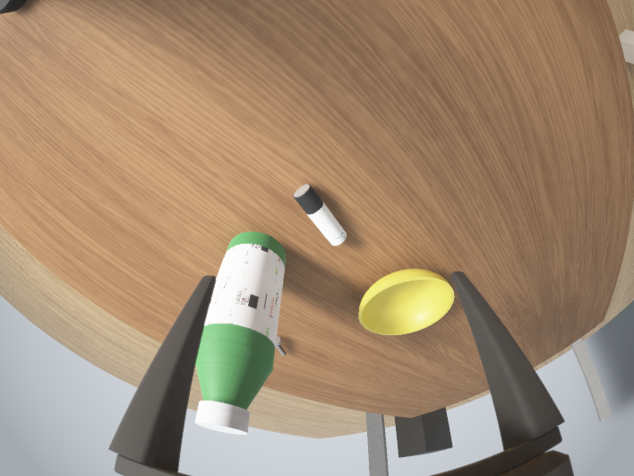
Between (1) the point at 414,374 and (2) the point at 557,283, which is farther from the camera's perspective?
(1) the point at 414,374

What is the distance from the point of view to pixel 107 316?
1.559 m

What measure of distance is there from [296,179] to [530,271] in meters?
0.287

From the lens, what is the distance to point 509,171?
0.167 meters

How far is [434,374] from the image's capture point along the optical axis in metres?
0.426

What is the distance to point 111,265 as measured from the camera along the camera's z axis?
0.792 feet

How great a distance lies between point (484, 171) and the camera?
16.9 centimetres

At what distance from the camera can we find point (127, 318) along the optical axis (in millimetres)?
316

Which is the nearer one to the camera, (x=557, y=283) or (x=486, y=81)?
(x=486, y=81)

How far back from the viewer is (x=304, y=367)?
0.381 m

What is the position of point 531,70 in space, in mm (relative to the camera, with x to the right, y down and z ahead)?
(149, -116, 115)

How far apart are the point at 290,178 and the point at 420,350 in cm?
32.1

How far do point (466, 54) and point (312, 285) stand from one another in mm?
228

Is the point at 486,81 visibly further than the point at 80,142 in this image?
No

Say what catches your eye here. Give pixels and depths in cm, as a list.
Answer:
- bowl (405, 302): 26.2 cm
- battery (320, 214): 18.1 cm
- bottle (240, 332): 14.0 cm

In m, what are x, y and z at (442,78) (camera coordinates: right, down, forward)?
(0.078, -0.098, 0.130)

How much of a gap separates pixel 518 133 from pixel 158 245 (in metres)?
0.319

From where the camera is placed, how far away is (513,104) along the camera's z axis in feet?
0.438
